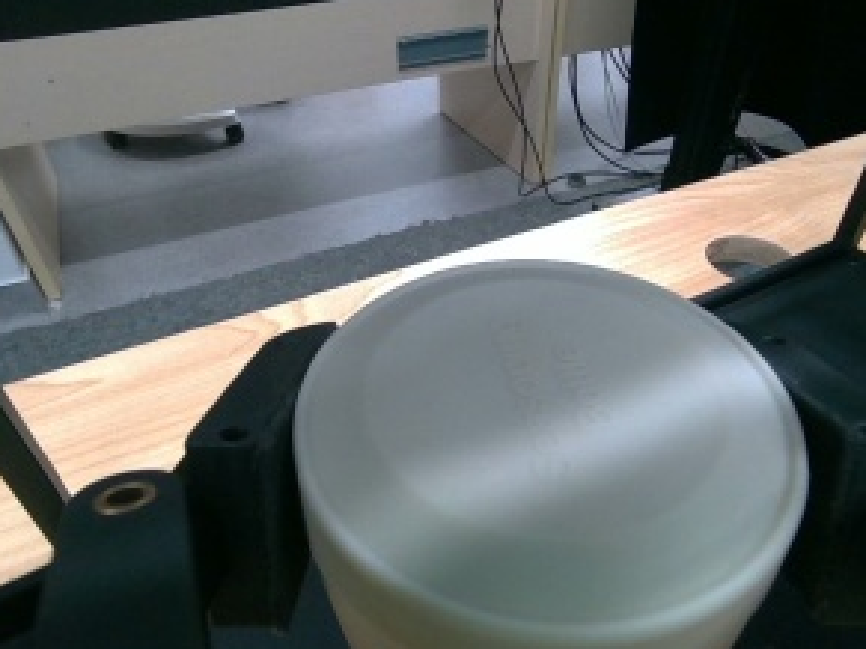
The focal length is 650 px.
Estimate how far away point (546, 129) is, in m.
1.718
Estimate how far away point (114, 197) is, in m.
1.855
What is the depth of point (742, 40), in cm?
122.3
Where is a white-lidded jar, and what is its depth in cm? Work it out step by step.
Position in the image: (549, 442)
Endpoints: (299, 474), (804, 474)
Span in pixels = 804 − 299 = 505 px
Physical span ≈ 5.5 cm
Distance from the camera = focal length × physical span ÷ span in pixels = 650 × 5.5 ÷ 505 = 7.1 cm
